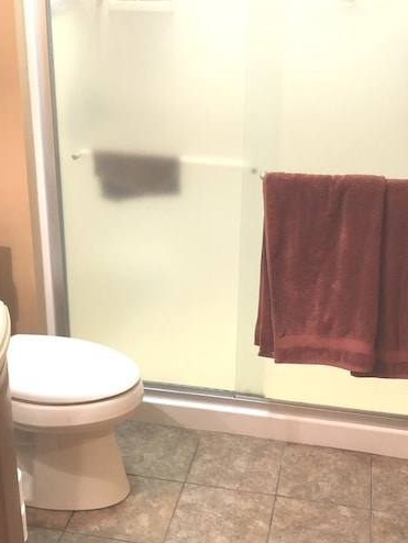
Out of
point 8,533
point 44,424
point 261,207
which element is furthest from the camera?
point 261,207

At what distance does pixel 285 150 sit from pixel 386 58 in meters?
0.40

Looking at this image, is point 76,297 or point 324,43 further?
point 76,297

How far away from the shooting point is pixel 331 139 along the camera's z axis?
7.41ft

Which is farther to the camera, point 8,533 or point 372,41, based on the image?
point 372,41

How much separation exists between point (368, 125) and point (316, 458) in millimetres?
1099

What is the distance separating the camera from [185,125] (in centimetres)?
237

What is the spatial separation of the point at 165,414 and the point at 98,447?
0.49 m

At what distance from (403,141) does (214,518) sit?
1.27m

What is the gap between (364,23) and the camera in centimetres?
213

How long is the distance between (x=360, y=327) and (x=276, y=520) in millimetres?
625

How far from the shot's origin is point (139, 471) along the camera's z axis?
2360 mm

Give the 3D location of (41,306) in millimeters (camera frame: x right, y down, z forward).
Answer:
(-553, 118, 2487)

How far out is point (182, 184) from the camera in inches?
96.1

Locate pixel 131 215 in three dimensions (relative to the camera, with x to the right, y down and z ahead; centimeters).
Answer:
(-25, -19, 252)

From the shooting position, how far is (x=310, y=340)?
7.25 ft

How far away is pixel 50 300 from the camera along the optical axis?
8.47ft

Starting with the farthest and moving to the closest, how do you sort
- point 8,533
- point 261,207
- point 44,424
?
point 261,207
point 44,424
point 8,533

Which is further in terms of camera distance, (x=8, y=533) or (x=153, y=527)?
(x=153, y=527)

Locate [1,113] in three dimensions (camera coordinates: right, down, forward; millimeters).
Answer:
(-614, -479, 2232)

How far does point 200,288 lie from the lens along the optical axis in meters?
2.57

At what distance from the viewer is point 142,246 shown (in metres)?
2.56

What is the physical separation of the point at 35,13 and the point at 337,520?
1776 millimetres
